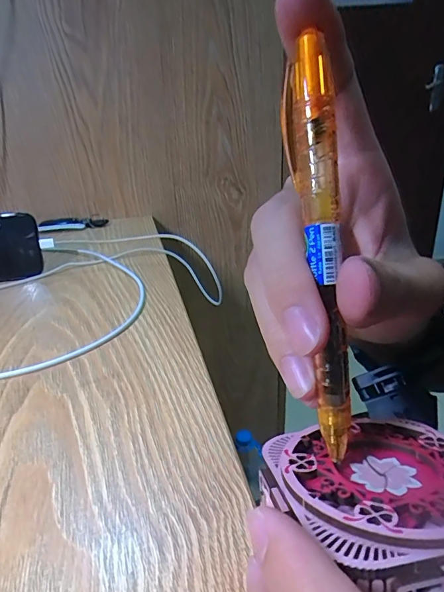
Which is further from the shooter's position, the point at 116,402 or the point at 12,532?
the point at 116,402

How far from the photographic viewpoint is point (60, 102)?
0.618 m

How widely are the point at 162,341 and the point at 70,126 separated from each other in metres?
0.443

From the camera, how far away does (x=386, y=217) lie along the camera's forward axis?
166 mm

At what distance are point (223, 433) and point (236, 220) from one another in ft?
1.798

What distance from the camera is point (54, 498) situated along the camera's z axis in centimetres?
19.5

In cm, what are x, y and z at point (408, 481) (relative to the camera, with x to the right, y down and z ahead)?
(5.7, 5.6, 12.6)

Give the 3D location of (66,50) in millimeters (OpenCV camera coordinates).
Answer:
(-212, -335, 565)

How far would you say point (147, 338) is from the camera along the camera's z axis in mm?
324

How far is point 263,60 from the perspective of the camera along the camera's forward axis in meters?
0.631

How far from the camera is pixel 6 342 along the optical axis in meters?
0.334

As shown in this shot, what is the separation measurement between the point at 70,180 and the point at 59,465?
21.07 inches

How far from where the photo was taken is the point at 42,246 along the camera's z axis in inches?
17.97

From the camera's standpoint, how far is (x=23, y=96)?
23.46 inches

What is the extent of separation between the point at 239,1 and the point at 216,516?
2.178 ft

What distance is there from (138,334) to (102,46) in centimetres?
45.7

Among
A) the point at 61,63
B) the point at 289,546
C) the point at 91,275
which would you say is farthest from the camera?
the point at 61,63

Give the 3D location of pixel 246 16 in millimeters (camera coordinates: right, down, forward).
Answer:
(36, -404, 601)

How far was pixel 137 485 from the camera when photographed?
200mm

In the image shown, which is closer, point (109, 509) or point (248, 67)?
point (109, 509)

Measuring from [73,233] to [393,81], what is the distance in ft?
5.200

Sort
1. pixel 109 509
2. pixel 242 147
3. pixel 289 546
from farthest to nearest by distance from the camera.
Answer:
pixel 242 147
pixel 109 509
pixel 289 546

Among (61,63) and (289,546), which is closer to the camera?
(289,546)
